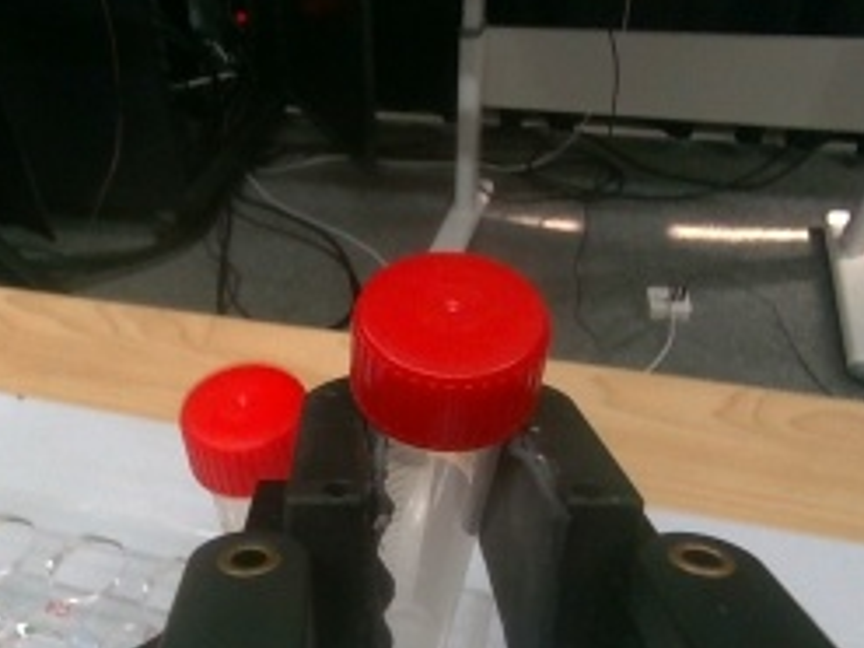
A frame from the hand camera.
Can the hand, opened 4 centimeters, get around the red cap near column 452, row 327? Yes
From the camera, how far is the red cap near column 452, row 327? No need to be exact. ~0.07 meters
